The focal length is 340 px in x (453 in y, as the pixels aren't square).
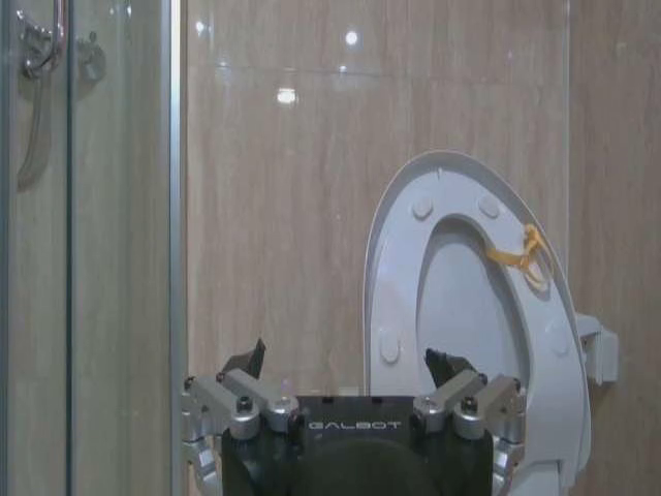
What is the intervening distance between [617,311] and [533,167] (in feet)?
1.093

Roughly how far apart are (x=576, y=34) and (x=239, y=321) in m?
1.064

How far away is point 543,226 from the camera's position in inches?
36.55

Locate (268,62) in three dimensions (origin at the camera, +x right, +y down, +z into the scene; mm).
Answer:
(-168, -361, 849)

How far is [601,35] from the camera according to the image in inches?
32.76

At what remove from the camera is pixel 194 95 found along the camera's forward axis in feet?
2.751

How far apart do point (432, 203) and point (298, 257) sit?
0.374 metres

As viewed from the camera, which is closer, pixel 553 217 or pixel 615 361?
pixel 615 361

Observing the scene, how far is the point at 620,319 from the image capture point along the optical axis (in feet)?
2.568

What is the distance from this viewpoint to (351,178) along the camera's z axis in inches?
34.31

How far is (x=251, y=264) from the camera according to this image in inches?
33.38

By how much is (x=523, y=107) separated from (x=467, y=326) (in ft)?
1.871

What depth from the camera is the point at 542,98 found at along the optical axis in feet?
3.028

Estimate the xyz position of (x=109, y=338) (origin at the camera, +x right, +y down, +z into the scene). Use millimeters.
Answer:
(-390, 112, 581)

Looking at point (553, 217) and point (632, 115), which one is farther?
point (553, 217)

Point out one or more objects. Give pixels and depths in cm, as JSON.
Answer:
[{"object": "lid", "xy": [466, 300], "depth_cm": 62.2}]

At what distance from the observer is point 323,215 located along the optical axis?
866 millimetres
